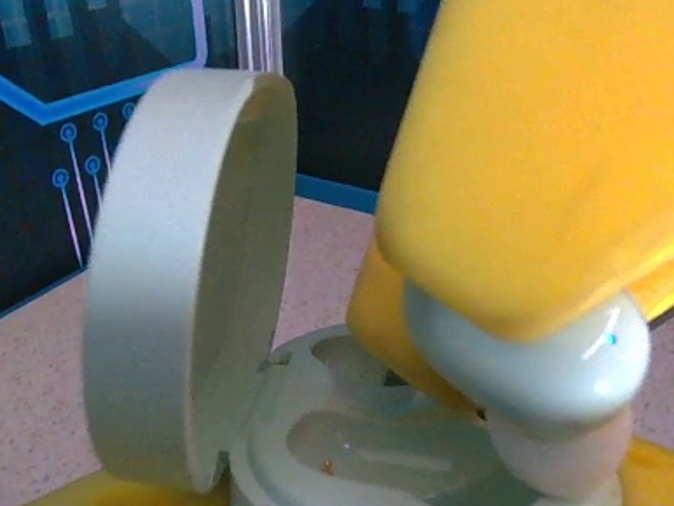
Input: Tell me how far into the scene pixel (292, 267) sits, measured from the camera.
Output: 0.672 m
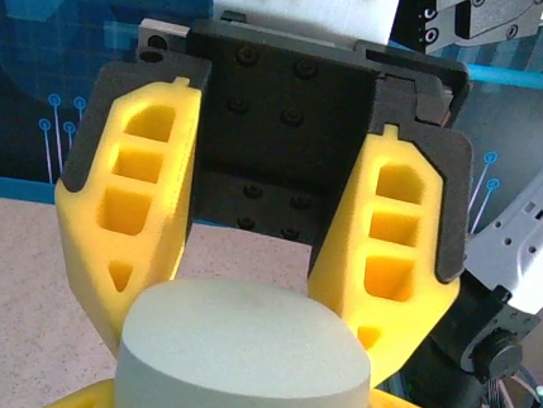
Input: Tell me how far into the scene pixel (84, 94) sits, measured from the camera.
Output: 0.668 m
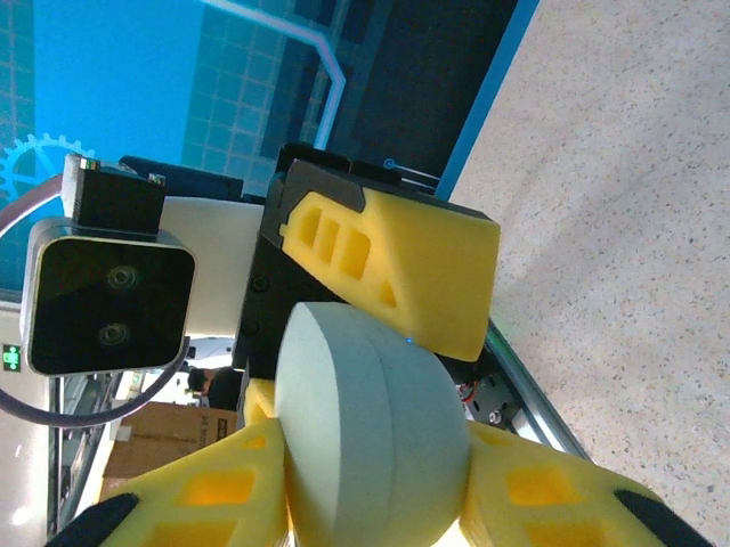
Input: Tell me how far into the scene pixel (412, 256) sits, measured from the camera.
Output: 0.091 m
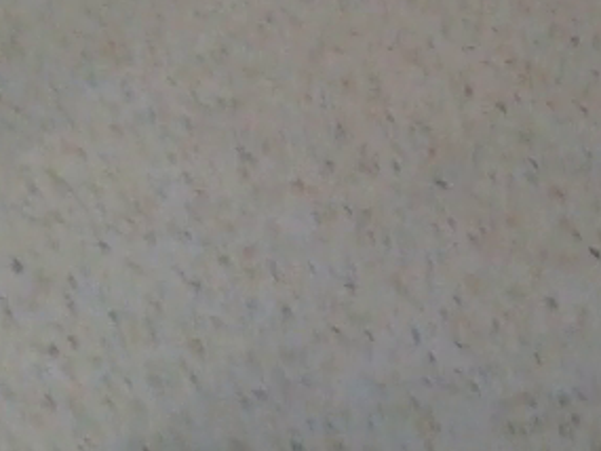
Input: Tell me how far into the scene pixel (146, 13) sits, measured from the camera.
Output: 0.359 m
